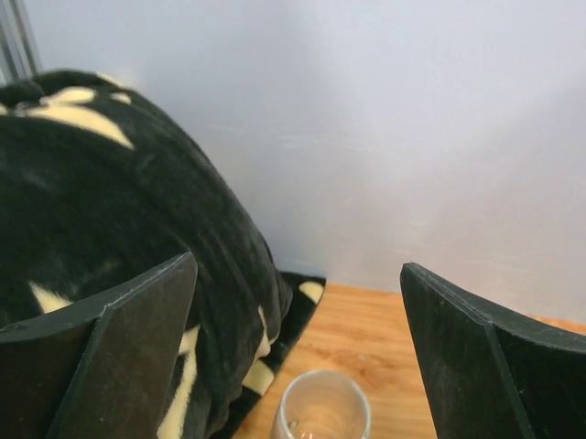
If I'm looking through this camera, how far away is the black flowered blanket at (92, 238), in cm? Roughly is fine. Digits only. 21
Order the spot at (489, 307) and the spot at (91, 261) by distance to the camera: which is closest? spot at (489, 307)
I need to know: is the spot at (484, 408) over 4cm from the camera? yep
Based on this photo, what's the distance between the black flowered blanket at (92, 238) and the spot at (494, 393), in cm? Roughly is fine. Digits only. 21
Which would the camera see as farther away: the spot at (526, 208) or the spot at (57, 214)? spot at (526, 208)
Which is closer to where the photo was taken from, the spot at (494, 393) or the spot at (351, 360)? spot at (494, 393)
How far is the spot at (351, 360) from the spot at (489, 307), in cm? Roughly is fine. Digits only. 40
